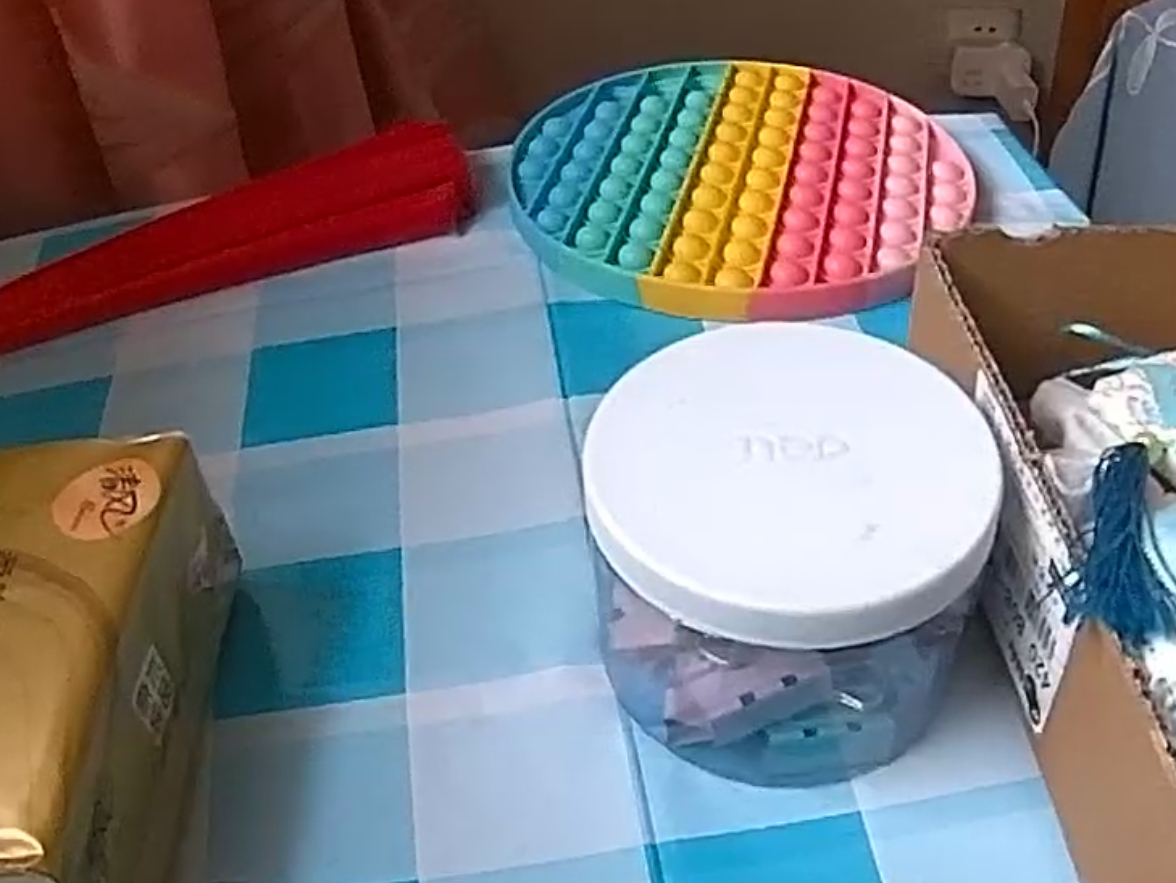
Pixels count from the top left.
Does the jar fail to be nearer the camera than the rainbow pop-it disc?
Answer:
No
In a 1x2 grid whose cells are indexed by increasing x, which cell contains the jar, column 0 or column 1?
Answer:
Column 1
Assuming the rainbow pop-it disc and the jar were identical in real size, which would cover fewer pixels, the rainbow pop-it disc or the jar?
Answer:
The rainbow pop-it disc
